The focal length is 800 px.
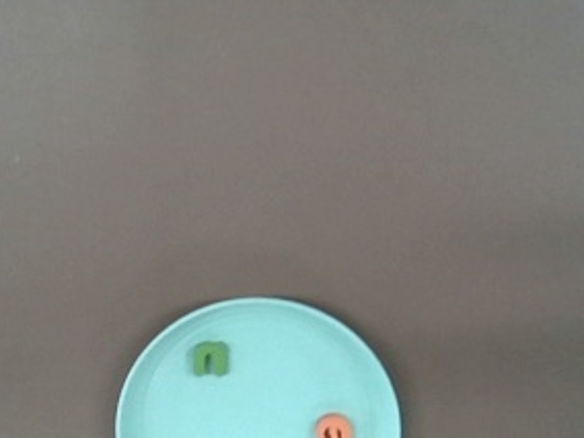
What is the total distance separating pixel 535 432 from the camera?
22.78 inches

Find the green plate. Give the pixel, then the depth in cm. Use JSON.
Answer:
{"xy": [266, 367], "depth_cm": 56.3}

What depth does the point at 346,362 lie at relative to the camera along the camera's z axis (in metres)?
0.560

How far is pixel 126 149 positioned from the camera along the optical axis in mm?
542

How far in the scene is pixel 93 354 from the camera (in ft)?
1.853

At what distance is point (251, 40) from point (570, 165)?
0.230 metres

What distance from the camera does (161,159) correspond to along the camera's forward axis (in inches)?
21.38

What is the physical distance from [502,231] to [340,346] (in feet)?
0.447

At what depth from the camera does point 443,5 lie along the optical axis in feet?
1.740

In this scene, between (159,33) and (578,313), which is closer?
(159,33)

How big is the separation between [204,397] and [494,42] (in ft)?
1.032

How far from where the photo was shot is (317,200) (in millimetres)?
550

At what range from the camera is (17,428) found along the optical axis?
0.573 meters

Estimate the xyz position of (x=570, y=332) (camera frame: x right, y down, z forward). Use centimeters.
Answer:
(19.4, 8.0, 56.7)

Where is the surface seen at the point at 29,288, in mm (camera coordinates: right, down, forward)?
(-187, 50, 556)

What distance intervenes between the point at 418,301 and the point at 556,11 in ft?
0.695
